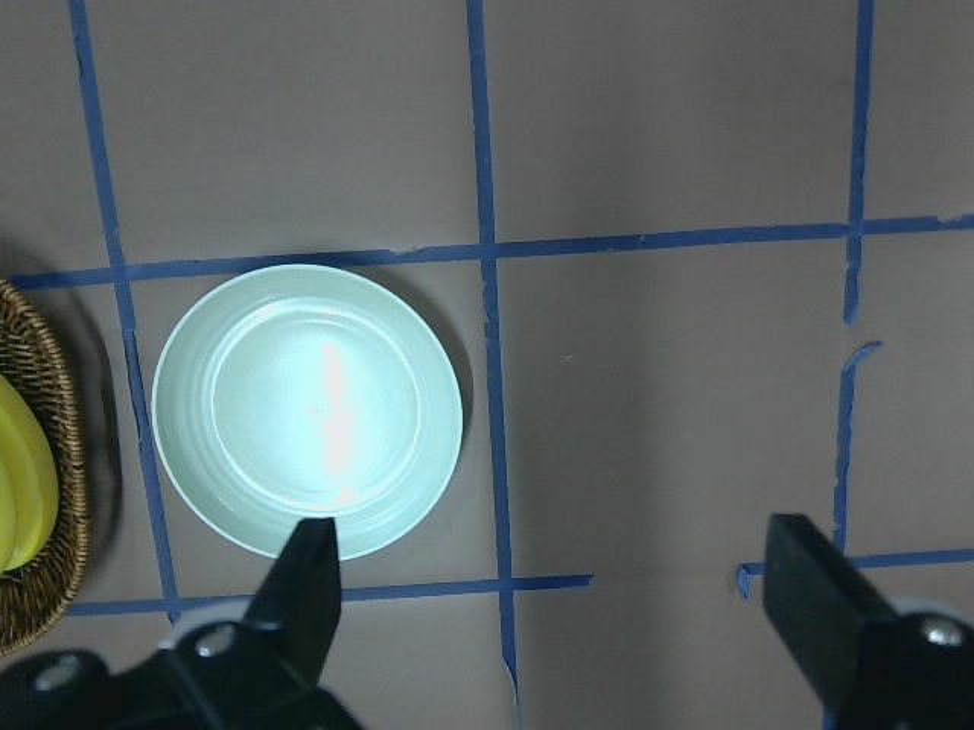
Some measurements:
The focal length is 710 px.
how far is the hand from the plate at pixel (306, 394) at the finger tips
34.1 centimetres

